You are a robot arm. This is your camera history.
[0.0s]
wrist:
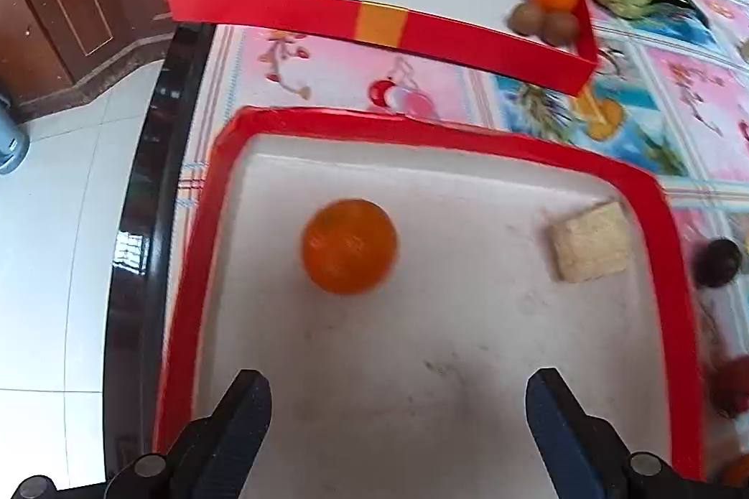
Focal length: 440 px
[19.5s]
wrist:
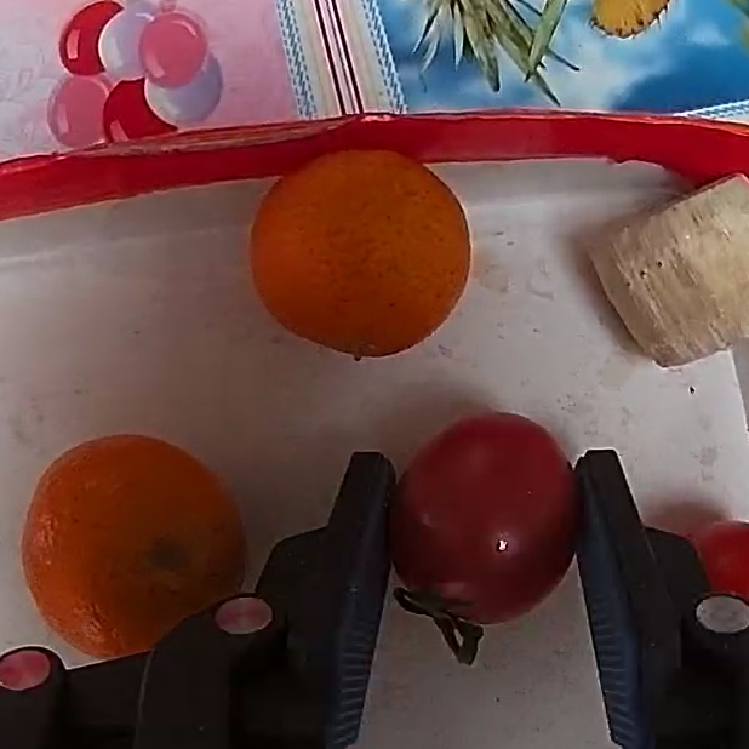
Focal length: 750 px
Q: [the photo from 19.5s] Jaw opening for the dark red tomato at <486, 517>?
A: Maybe 3.3 centimetres.
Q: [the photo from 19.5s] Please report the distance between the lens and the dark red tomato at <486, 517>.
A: 10.3 centimetres.
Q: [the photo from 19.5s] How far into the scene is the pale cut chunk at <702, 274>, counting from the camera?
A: It's roughly 12.0 centimetres from the lens.
